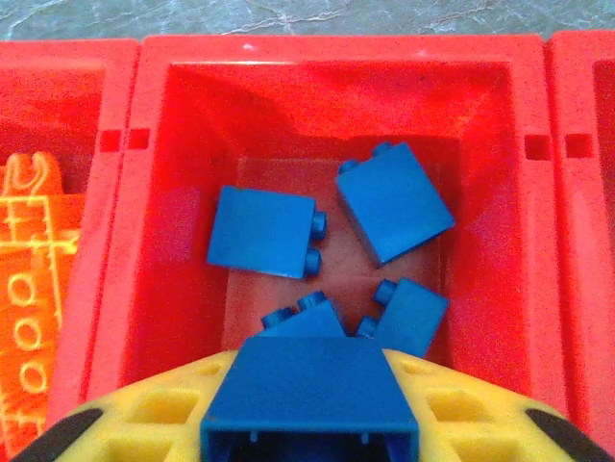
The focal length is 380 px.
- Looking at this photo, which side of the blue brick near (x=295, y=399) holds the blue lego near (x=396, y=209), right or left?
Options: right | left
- right
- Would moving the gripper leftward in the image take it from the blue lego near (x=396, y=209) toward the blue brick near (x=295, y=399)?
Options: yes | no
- yes
